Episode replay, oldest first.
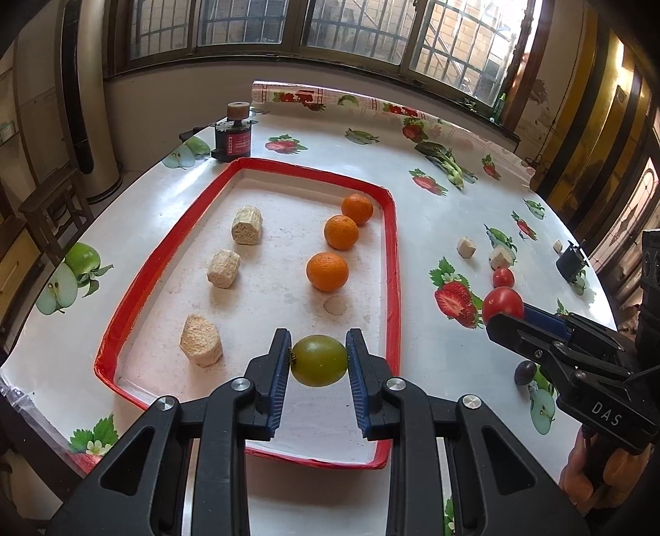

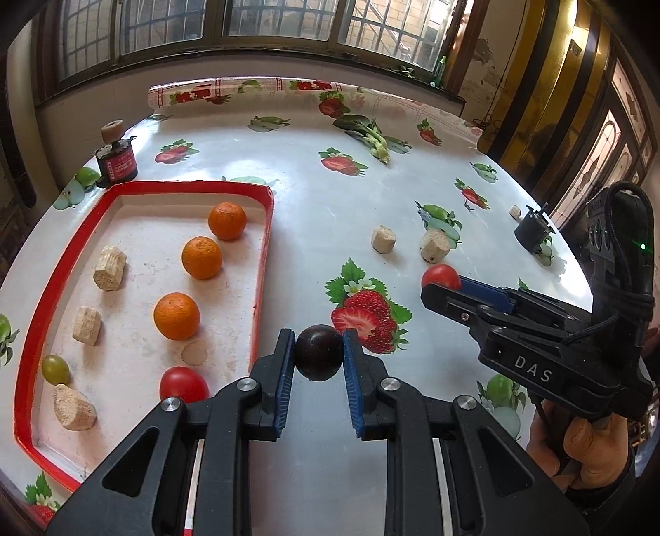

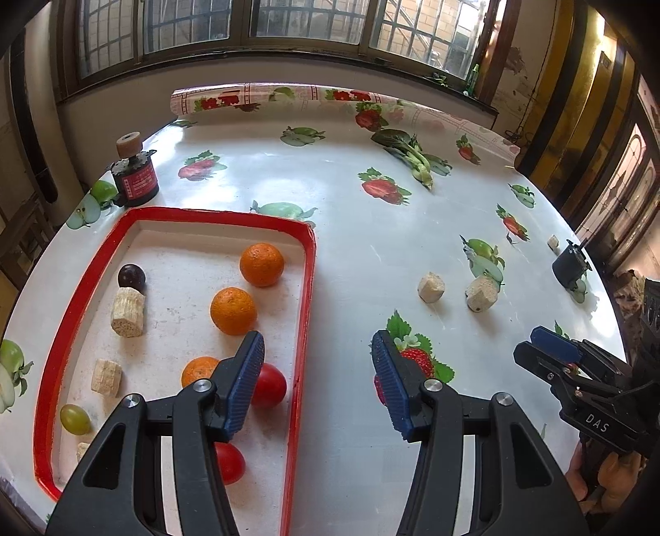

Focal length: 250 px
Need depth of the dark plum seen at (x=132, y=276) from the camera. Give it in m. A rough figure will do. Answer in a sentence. Relative to the camera, the dark plum seen at (x=132, y=276) sits at a depth of 0.18 metres.
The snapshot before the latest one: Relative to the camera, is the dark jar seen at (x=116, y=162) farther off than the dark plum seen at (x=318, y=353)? yes
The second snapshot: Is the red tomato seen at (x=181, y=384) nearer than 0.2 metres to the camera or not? yes
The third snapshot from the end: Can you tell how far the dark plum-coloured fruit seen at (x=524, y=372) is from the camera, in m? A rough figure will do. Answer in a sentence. The z-distance from the camera to the dark plum-coloured fruit seen at (x=524, y=372) is 0.18 metres.
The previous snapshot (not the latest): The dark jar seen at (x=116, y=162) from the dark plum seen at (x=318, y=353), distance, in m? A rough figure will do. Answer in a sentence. A straight line from the dark jar seen at (x=116, y=162) to the dark plum seen at (x=318, y=353) would be 0.35 metres long.
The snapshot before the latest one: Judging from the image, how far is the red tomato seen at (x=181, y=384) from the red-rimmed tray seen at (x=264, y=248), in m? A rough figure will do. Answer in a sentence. The Euclidean distance from the red tomato seen at (x=181, y=384) to the red-rimmed tray seen at (x=264, y=248) measures 0.12 metres.
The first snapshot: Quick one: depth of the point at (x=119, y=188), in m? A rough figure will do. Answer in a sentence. The point at (x=119, y=188) sits 1.43 metres from the camera.
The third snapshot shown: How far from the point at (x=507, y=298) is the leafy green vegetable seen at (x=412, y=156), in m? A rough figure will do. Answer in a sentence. The leafy green vegetable seen at (x=412, y=156) and the point at (x=507, y=298) sit about 0.28 metres from each other.
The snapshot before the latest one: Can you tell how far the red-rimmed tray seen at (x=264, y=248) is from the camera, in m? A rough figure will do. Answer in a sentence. The distance between the lens and the red-rimmed tray seen at (x=264, y=248) is 0.20 metres.
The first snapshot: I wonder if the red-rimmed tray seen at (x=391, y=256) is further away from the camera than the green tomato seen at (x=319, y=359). yes
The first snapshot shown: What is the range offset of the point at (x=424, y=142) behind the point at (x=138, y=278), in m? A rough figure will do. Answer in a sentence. Depth-wise, the point at (x=424, y=142) exceeds the point at (x=138, y=278) by 0.37 metres.
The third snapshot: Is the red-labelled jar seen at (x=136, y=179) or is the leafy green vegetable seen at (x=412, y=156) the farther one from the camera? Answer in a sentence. Depth comparison of the red-labelled jar seen at (x=136, y=179) and the leafy green vegetable seen at (x=412, y=156): the farther is the leafy green vegetable.
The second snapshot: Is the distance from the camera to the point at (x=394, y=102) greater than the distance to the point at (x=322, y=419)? yes
